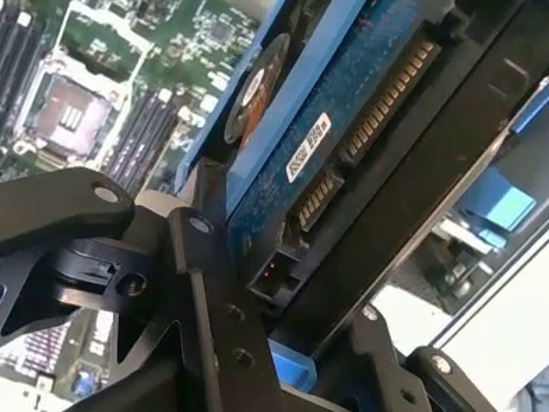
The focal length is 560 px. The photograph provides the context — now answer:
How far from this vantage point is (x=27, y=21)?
0.41m

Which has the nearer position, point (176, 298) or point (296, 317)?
point (176, 298)

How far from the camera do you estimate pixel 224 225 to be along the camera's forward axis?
12.8 centimetres

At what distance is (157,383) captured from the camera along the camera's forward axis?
7.9 cm

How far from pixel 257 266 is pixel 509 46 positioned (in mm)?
59

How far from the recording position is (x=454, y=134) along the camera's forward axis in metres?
0.10

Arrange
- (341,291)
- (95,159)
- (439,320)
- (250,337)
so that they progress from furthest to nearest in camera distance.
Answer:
(95,159) → (439,320) → (341,291) → (250,337)

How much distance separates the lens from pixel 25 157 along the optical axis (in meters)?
0.47

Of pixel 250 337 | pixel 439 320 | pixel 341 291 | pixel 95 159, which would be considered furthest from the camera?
pixel 95 159

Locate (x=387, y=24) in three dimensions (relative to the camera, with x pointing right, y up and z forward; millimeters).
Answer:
(21, 34, 107)

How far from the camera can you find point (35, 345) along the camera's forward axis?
44.6cm

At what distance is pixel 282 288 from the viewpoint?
113 millimetres

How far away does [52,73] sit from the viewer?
44.1 centimetres

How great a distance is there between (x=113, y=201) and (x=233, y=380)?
1.77 inches

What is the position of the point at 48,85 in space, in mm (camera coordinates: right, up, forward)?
(-185, 98, 445)

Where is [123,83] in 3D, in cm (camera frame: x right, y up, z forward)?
(-12.3, 10.0, 44.9)

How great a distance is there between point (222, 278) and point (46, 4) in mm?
397

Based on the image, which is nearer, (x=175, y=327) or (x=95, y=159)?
(x=175, y=327)

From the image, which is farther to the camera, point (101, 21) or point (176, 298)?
point (101, 21)

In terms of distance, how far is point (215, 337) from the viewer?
8.3cm

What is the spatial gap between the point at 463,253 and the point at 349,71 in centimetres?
32.9

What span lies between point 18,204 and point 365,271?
6.5 cm

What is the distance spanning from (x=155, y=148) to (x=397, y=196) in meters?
0.40
